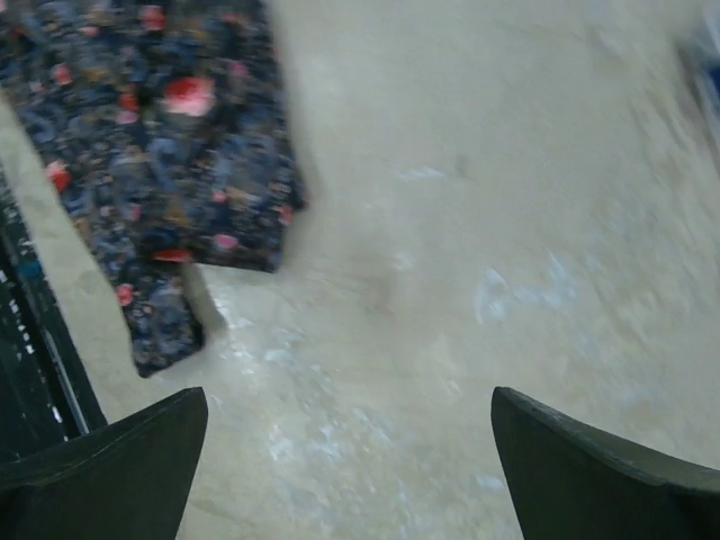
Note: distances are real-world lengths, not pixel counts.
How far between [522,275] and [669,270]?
0.086 meters

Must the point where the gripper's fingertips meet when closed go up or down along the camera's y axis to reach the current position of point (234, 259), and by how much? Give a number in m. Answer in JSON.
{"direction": "up", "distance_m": 0.043}

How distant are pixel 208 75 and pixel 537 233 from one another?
7.69 inches

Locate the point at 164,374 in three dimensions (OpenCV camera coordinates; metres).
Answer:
(-0.118, 0.063, 0.292)

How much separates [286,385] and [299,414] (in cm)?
2.0

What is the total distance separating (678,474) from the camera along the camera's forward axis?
78mm

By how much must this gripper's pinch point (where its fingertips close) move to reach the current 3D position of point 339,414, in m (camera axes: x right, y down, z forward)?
(-0.008, 0.049, 0.146)

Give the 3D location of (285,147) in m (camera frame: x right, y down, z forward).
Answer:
(-0.040, -0.065, 0.259)

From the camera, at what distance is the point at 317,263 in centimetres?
28.8

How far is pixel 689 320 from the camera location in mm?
286

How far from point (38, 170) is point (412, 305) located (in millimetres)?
237

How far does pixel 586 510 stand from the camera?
84 millimetres

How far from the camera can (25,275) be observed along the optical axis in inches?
11.42

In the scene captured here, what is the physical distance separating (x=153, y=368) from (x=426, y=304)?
15.7cm

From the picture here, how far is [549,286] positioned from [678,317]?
0.078 metres

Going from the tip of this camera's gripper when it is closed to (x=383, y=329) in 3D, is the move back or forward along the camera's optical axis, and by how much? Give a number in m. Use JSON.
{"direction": "forward", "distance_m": 0.143}

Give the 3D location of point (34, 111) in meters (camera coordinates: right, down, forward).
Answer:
(-0.191, -0.092, 0.281)

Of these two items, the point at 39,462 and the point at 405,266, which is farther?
the point at 405,266

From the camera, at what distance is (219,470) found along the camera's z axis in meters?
0.295

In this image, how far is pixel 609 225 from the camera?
28.4 centimetres

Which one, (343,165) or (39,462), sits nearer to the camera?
(39,462)

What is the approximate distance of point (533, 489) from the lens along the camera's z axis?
10.9 centimetres

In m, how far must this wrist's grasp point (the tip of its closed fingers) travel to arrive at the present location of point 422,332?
0.149

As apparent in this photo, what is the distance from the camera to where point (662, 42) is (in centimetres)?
27.7

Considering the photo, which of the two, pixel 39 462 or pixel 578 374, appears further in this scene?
pixel 578 374
